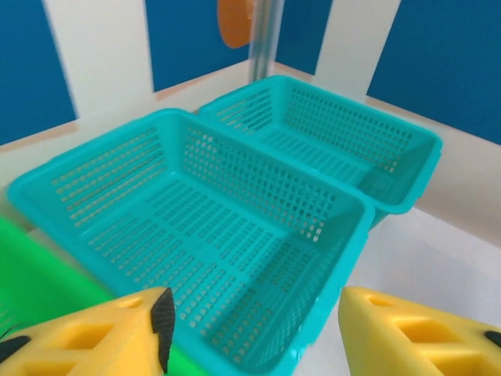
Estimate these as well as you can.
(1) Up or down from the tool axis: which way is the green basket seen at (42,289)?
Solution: down
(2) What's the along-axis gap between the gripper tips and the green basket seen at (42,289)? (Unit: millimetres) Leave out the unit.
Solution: 152
